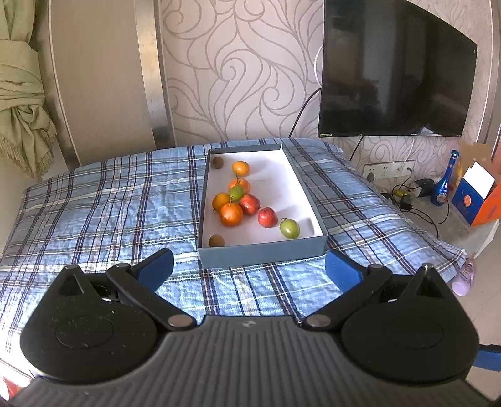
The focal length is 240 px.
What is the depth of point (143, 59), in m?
0.489
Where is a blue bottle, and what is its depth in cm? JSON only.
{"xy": [443, 185], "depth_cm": 88.8}
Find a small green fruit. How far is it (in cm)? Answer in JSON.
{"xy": [237, 193], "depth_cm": 39.0}
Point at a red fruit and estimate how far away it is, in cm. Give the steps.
Pixel: (250, 204)
Edge pixels: (241, 198), (257, 211)
Size in the image = sqrt((257 - 241)**2 + (211 - 198)**2) = 21 px
Actual size ~ 3.2 cm
Depth = focal length * actual size / size in the image = 240 * 3.2 / 21 = 36.6 cm
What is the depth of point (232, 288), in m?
0.275
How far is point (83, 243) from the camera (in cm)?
34.1
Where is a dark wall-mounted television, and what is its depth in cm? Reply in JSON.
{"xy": [391, 78], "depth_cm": 61.2}
